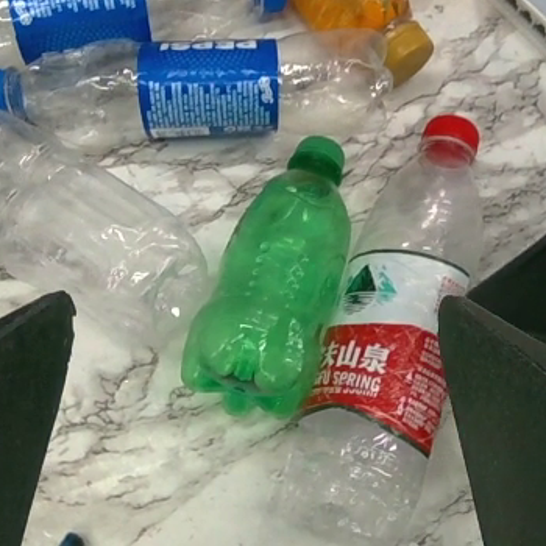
> Which direction, right or left, would the red-capped bottle at (351, 485) need to go to end up on the other side of the green bottle at (251, 350) as seen by the camera?
Left.
> If x increases rightward in the image, is the image x of the red-capped bottle at (351, 485) minus the image x of the green bottle at (251, 350) negative or positive?
Positive.
